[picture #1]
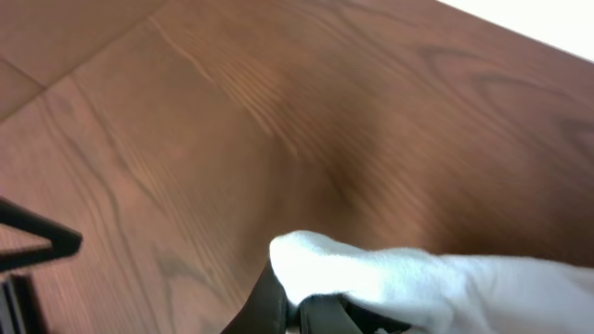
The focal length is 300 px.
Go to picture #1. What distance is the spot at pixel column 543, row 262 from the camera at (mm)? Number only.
313

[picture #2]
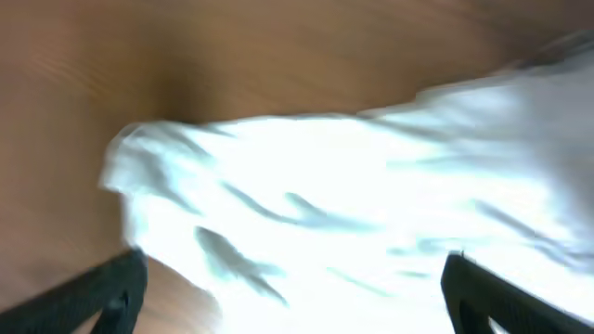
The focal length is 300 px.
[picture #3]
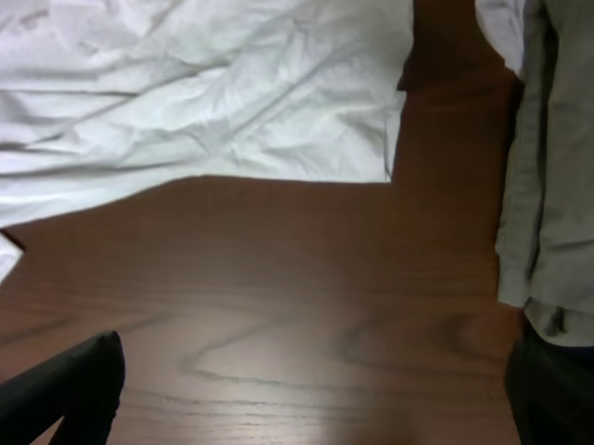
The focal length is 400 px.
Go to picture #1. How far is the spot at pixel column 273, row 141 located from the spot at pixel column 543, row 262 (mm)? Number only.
342

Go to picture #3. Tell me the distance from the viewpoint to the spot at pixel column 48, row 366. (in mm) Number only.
74

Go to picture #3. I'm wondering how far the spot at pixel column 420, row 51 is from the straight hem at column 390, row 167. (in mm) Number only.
107

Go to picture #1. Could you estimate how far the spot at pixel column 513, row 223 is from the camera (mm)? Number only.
320

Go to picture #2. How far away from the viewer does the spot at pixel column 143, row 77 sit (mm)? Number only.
369

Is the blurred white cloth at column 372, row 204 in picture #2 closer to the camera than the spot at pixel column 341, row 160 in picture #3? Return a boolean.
True

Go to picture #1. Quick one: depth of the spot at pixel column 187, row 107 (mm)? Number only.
498

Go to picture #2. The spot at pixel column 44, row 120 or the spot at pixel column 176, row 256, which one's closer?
spot at pixel column 176, row 256

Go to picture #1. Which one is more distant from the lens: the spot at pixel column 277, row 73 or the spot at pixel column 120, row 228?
spot at pixel column 277, row 73

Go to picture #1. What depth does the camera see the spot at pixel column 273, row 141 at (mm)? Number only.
432

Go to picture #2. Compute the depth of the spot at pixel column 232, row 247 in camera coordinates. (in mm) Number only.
307

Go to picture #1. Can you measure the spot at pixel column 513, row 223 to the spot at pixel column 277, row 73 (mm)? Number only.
378

